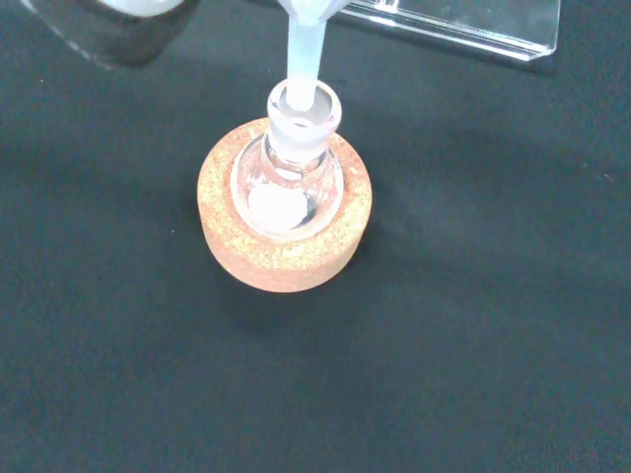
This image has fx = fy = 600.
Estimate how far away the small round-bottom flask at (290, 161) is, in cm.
26.5
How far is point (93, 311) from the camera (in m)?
0.268
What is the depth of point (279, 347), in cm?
27.0
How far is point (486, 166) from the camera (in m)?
0.318
